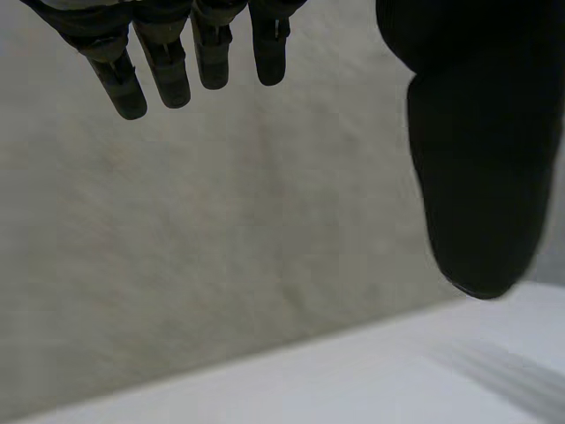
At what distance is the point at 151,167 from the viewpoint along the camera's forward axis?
2.008 feet

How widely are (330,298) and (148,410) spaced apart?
0.379 m

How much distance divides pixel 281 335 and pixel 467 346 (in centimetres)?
33.7

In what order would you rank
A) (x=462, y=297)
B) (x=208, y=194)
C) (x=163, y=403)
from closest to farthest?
(x=163, y=403) → (x=208, y=194) → (x=462, y=297)

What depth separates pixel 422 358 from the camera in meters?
0.576

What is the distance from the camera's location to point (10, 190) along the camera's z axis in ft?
1.811

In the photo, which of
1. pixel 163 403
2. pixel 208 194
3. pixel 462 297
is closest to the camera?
pixel 163 403

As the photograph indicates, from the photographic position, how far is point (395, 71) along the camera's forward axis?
750 mm

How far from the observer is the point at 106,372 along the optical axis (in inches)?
23.45

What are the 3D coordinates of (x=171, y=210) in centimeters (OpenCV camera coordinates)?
(-20.1, -0.8, 62.3)

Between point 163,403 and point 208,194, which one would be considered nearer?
point 163,403

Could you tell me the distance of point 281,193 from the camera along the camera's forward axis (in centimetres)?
68.0

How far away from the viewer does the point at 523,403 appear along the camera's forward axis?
45.0 centimetres

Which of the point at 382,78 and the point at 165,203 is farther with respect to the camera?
the point at 382,78

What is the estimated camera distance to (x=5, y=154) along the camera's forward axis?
550 mm

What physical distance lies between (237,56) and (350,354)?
0.589 metres

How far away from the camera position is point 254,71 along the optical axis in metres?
0.662

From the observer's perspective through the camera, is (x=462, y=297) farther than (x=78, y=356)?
Yes

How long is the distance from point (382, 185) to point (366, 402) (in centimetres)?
43.1

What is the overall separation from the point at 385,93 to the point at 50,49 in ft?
2.060

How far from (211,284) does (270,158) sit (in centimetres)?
26.5

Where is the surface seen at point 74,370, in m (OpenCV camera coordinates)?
(-0.354, 0.264, 0.582)

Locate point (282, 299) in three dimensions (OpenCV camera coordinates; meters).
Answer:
(-0.001, 0.168, 0.684)
